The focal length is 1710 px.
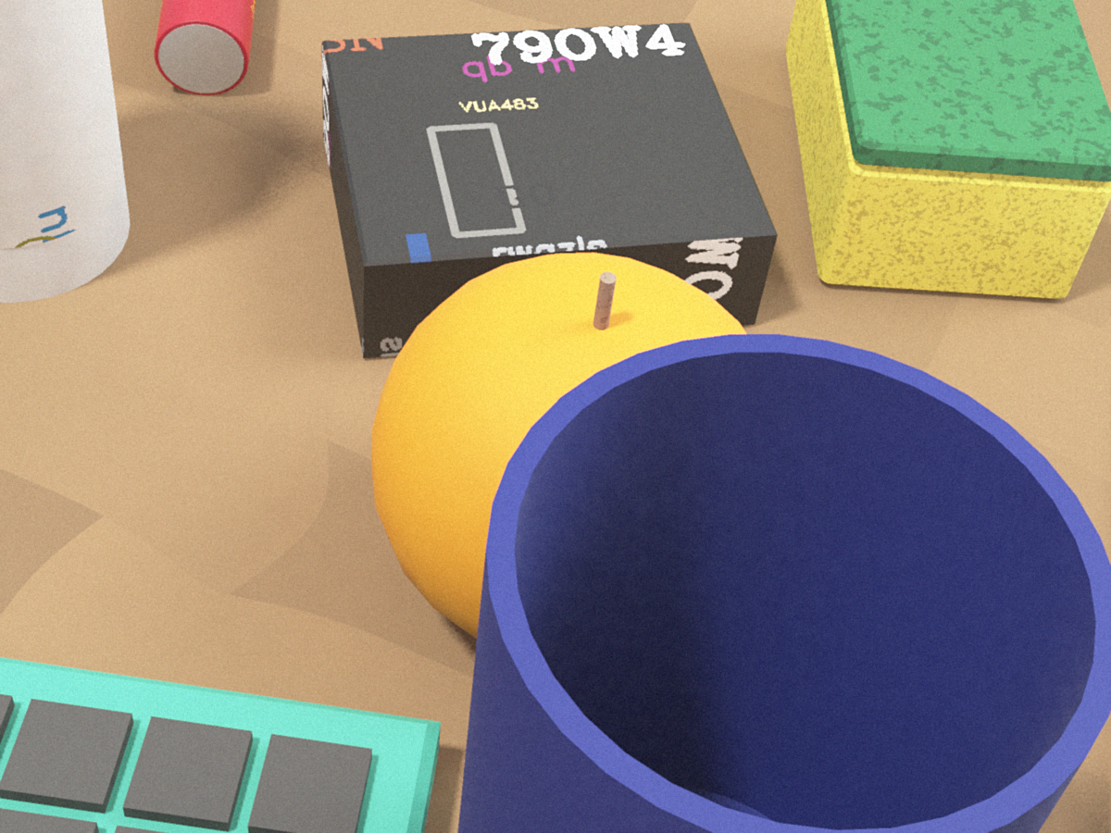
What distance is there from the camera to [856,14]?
1.208 feet

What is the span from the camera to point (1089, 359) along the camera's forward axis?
36.3 cm

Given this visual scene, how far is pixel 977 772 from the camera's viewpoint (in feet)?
0.72

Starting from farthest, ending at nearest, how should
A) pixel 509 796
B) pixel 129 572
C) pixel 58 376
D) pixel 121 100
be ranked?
pixel 121 100
pixel 58 376
pixel 129 572
pixel 509 796

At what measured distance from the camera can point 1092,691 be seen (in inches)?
6.93

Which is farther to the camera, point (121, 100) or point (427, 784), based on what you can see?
point (121, 100)

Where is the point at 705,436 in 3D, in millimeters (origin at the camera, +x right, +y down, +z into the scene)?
(19, 2, 215)

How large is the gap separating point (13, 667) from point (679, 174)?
0.16m

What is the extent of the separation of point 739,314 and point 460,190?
6.4cm

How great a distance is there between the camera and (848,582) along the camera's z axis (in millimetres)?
231

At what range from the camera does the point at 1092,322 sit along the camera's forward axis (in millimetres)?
370

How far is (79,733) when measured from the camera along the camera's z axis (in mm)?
264

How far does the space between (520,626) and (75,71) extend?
0.608 ft

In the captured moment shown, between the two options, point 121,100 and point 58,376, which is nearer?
point 58,376

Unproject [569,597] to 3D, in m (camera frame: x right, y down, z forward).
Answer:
(0.002, 0.024, 0.227)

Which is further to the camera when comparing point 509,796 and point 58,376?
point 58,376

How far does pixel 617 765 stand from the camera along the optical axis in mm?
165

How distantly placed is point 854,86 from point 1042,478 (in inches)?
6.84

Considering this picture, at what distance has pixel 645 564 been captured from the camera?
233 mm

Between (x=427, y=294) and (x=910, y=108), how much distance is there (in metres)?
0.11

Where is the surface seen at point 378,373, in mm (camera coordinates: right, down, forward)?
(-35, -9, 342)

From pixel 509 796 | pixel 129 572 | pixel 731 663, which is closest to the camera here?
pixel 509 796

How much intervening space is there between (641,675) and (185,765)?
0.234 feet
